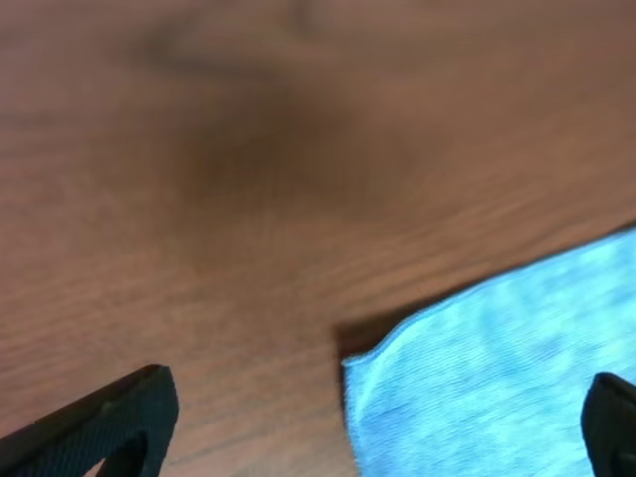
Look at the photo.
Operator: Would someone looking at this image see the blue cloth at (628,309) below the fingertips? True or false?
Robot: False
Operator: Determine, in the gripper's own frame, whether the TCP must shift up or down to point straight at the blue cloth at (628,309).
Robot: Down
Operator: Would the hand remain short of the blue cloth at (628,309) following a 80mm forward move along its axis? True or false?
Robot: True
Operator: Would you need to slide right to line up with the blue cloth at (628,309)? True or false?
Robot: True
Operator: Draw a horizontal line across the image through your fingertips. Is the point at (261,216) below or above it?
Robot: Above
